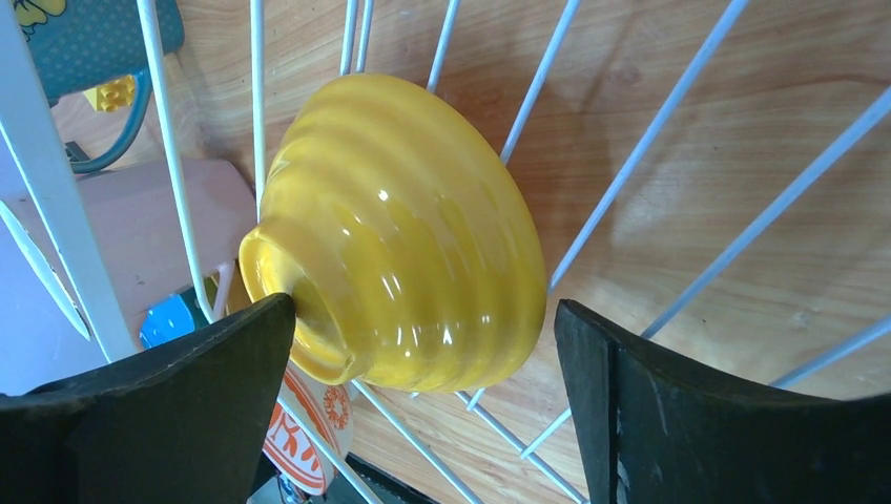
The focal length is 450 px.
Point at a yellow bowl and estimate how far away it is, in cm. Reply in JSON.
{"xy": [394, 238], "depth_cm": 12.2}
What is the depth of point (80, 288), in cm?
13.6
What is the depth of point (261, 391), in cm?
12.2
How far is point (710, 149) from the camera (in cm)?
11.9
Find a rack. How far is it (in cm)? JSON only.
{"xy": [26, 120], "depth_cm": 10.4}
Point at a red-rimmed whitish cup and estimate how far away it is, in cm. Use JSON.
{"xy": [310, 399], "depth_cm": 25.5}
